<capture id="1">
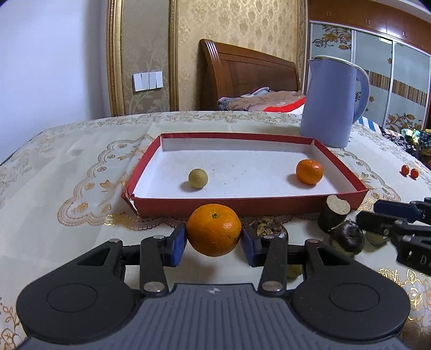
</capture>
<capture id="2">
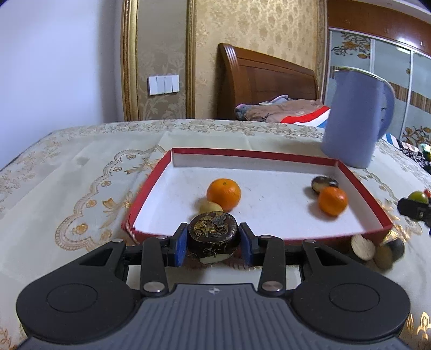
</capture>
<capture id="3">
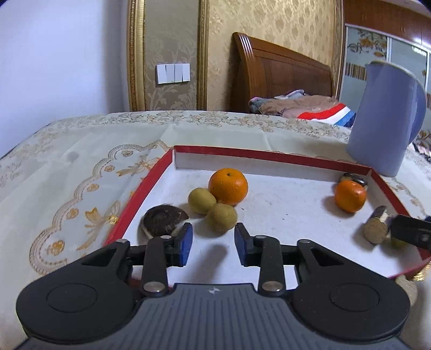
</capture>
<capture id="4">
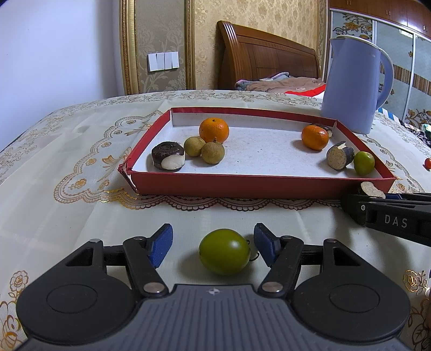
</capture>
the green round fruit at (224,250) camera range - 12.0 centimetres
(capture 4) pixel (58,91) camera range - 60.5 centimetres
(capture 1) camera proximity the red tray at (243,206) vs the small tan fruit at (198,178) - the red tray
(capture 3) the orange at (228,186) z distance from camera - 20.7 centimetres
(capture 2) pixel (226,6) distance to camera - 95.1 centimetres
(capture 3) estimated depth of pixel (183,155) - 27.0 centimetres
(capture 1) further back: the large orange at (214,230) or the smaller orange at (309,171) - the smaller orange
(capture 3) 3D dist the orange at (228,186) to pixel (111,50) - 83.0 centimetres
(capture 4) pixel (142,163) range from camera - 22.6 centimetres
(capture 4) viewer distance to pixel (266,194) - 19.2 centimetres
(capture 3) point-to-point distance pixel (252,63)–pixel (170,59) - 51.0 centimetres
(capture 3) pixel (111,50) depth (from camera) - 64.2 centimetres
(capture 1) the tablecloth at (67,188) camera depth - 26.3 centimetres
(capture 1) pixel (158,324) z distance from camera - 4.3 centimetres
